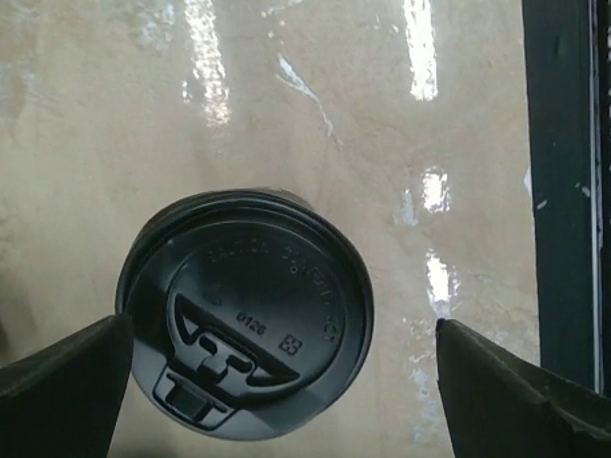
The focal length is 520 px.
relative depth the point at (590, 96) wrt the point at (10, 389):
18.2 cm
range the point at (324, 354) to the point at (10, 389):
10.2 cm
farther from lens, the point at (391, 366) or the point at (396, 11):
the point at (391, 366)
